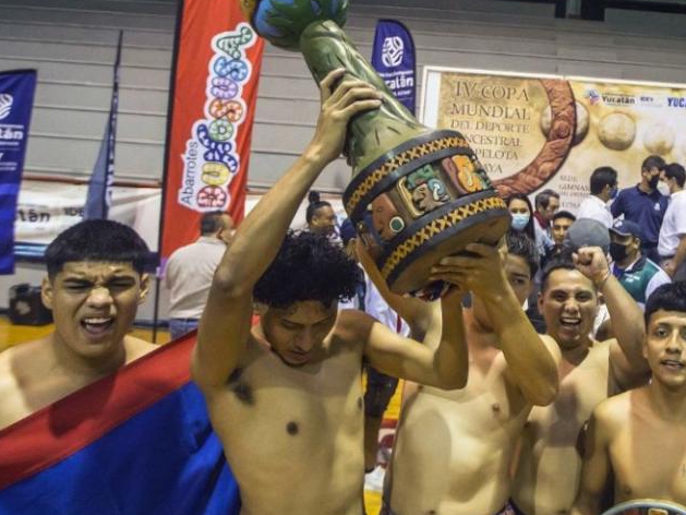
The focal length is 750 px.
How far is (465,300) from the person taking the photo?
4718 mm

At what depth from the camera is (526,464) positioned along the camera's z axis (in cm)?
246

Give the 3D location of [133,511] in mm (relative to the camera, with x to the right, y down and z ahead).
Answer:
(-602, 733, 2181)

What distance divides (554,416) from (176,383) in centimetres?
124

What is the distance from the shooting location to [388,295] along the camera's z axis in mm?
2317

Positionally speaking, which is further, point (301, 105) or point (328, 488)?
point (301, 105)

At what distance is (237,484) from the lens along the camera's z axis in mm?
2328

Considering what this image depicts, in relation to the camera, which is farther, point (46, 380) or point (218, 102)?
point (218, 102)

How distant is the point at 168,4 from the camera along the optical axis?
40.6 feet

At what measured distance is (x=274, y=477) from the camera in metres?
1.99

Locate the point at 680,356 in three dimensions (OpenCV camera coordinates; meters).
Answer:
(0.93, 0.27, 1.98)

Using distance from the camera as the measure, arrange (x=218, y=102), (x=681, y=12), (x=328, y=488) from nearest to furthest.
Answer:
(x=328, y=488)
(x=218, y=102)
(x=681, y=12)

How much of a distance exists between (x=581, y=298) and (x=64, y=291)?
1601 mm

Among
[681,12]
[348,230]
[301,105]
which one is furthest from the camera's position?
[681,12]

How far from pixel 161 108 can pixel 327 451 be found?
1005 cm

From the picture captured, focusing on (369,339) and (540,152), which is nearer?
(369,339)

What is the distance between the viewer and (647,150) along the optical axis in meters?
7.49

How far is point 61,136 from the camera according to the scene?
11191 mm

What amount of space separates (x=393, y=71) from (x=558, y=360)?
19.5ft

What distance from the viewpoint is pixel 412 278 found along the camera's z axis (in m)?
1.50

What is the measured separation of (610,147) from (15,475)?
695cm

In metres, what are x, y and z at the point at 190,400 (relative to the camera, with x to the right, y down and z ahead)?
(-0.47, 0.44, 2.32)

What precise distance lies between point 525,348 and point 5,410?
55.2 inches
